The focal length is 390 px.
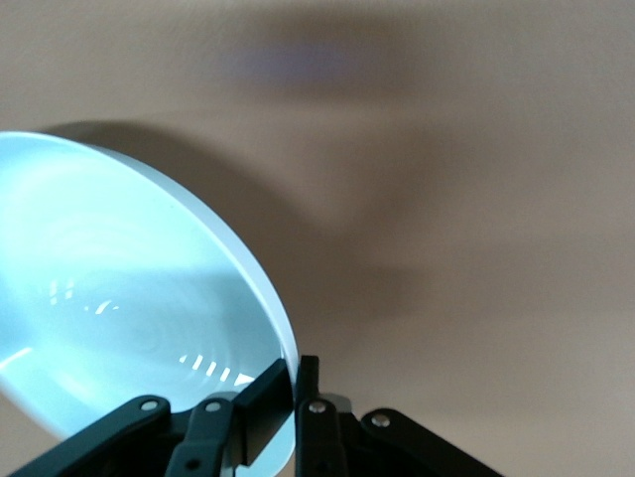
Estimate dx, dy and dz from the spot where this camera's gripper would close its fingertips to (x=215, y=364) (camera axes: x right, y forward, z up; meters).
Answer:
(-0.038, 0.014, 0.002)

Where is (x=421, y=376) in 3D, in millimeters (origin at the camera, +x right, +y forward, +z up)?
(58, 218, -77)

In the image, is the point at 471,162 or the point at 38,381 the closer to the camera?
the point at 471,162

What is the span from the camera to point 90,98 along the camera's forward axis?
0.152 meters

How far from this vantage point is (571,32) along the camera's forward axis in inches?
5.25

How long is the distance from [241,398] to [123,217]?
86 mm

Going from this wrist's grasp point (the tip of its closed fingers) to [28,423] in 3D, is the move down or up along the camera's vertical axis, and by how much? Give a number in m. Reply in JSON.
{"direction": "down", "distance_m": 0.063}

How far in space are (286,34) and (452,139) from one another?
75mm

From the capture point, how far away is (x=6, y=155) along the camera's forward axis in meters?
0.139

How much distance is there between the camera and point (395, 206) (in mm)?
168

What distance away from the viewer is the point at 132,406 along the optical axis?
104 millimetres

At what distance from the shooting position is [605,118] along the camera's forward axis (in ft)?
0.480

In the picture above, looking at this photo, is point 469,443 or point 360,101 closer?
point 360,101

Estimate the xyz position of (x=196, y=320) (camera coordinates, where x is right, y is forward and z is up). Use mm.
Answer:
(-55, 171, -36)

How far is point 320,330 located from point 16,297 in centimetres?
14.6

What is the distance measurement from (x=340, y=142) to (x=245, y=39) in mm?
52

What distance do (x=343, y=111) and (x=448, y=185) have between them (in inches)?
2.13

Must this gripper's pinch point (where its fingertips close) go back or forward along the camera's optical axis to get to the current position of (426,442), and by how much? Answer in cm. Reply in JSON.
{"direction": "back", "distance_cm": 6.4}

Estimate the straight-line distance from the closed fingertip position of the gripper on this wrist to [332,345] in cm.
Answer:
4.9

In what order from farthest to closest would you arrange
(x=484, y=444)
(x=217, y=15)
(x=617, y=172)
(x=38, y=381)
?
(x=484, y=444) > (x=38, y=381) > (x=617, y=172) > (x=217, y=15)

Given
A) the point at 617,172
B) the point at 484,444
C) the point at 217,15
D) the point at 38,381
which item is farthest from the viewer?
the point at 484,444

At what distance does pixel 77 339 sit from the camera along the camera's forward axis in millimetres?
187

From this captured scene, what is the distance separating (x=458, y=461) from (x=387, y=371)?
12.5 centimetres

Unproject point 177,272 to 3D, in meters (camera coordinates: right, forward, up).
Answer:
(-0.060, 0.161, -0.014)

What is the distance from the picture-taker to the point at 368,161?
0.159m

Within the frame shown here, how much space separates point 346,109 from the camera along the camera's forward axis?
5.88 inches

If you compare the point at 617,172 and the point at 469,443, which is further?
the point at 469,443
